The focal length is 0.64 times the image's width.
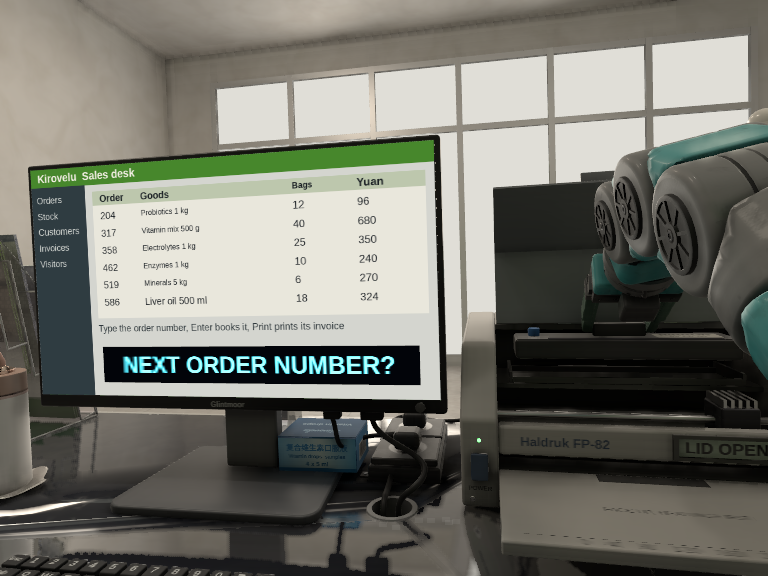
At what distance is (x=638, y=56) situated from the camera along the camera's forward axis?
481.8 cm

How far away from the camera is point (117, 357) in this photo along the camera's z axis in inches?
24.61

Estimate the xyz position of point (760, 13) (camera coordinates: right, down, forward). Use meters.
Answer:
(3.494, -2.547, 4.633)

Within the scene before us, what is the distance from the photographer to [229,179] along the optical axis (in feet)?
1.936

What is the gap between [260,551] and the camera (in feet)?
1.554

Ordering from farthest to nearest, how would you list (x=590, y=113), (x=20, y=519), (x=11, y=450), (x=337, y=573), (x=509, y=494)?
(x=590, y=113), (x=11, y=450), (x=20, y=519), (x=509, y=494), (x=337, y=573)

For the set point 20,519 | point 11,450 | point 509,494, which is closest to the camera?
point 509,494

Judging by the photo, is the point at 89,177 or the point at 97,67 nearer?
the point at 89,177

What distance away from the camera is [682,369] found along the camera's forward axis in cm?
64.4

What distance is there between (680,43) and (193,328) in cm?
566.7

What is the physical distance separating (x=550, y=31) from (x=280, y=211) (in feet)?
17.474

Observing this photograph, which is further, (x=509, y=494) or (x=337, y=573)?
(x=509, y=494)

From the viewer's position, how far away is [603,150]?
490.6 centimetres

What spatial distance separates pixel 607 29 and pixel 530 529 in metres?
5.612

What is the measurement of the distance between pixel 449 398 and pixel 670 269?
12.269 ft

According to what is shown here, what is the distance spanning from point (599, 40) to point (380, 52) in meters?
2.179

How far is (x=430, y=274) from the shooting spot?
553 mm

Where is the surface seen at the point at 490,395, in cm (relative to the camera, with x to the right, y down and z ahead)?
(11.7, 11.8, 54.9)

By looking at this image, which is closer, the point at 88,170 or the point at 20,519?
the point at 20,519

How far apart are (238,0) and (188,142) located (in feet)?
5.758

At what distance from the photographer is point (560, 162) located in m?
4.981

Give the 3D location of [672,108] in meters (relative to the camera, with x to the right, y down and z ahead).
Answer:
(2.741, -1.706, 4.745)

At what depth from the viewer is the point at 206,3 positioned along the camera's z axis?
454.9 centimetres
